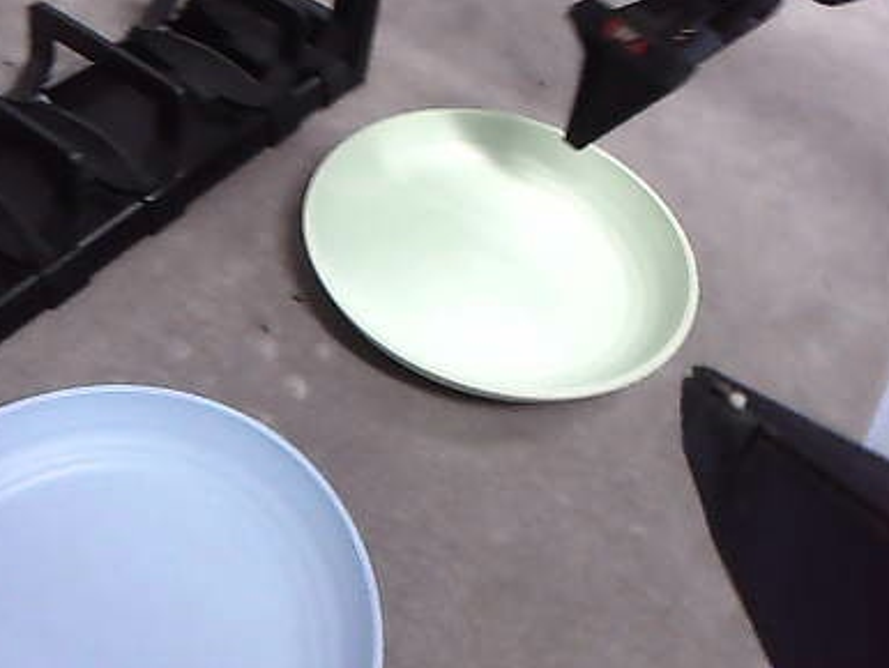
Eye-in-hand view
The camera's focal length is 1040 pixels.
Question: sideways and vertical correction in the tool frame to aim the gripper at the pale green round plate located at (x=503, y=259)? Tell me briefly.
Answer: The gripper should go 8.9 cm right and 15.0 cm down.

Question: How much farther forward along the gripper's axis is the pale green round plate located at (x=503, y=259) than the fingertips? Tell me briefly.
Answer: Something like 38.5 cm.

